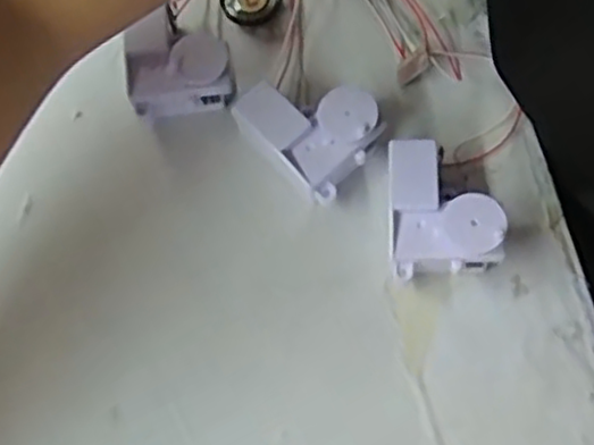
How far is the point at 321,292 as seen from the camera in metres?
0.30

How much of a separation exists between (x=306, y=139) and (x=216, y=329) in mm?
79

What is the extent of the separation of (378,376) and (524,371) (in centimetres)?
5.2

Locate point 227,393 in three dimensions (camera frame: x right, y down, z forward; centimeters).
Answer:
(-2.5, 6.2, 28.9)

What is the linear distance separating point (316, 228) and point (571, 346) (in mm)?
105

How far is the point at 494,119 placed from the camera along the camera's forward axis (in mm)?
312

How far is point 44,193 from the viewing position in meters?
0.32

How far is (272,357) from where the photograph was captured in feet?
0.96

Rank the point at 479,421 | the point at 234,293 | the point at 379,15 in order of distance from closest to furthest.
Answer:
the point at 479,421, the point at 234,293, the point at 379,15

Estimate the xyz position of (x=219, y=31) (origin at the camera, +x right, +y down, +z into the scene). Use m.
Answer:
(-0.033, -0.083, 0.345)

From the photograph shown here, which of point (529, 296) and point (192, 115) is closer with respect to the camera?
point (529, 296)

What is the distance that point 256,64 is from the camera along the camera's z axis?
13.46 inches

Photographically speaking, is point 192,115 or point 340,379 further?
point 192,115

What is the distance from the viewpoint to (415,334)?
11.27 inches

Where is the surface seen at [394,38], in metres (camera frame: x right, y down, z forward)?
(0.041, -0.078, 0.333)

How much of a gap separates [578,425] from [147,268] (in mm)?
170

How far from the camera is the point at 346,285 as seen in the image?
0.978 ft

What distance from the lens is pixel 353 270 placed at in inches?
11.81

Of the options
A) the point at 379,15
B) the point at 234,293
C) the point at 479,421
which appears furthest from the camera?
the point at 379,15

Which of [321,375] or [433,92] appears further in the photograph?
[433,92]

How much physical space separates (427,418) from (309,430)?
42 mm

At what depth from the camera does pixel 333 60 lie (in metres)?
0.33

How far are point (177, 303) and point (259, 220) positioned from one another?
4.5 cm
